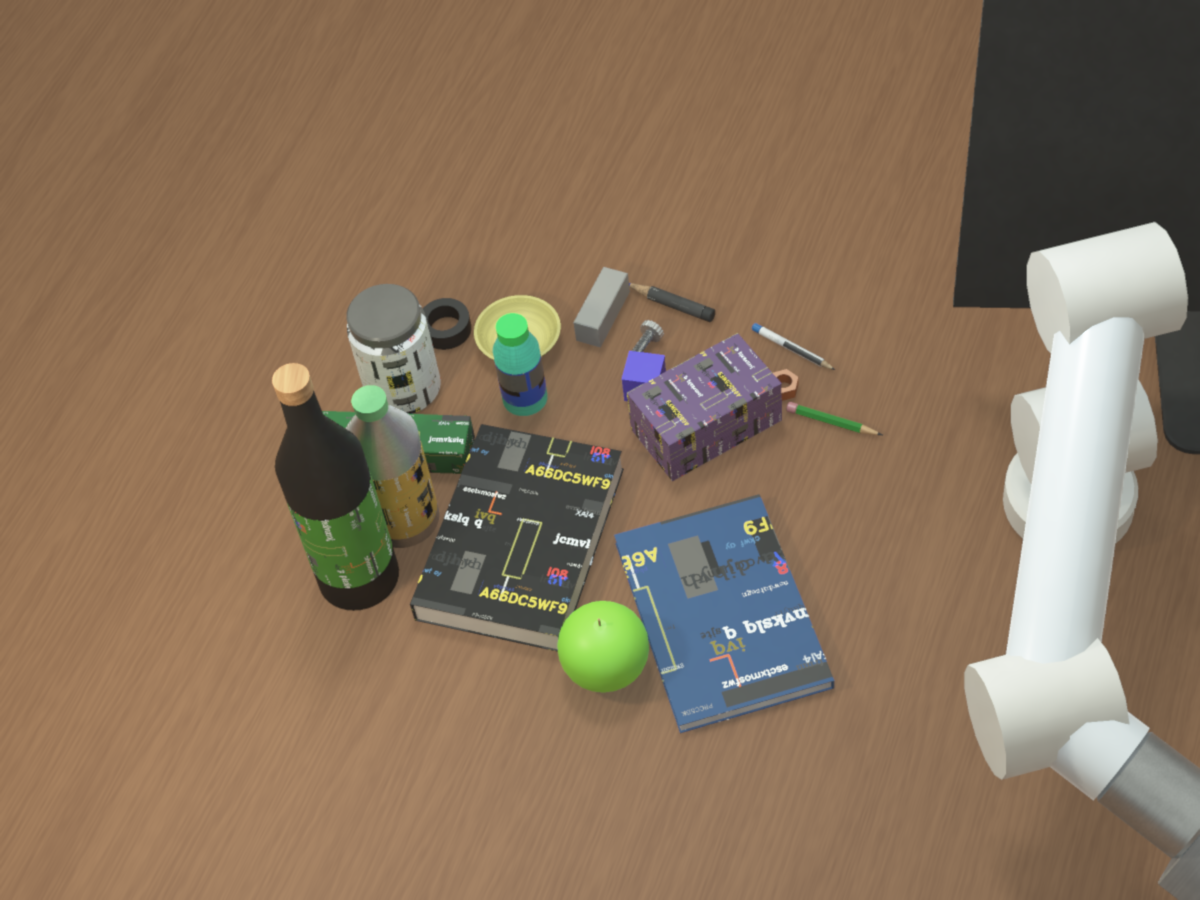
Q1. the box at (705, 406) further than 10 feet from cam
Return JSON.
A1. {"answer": false}

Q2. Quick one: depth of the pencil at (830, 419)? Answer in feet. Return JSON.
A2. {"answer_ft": 6.2}

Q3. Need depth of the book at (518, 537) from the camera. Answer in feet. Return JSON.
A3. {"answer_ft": 5.9}

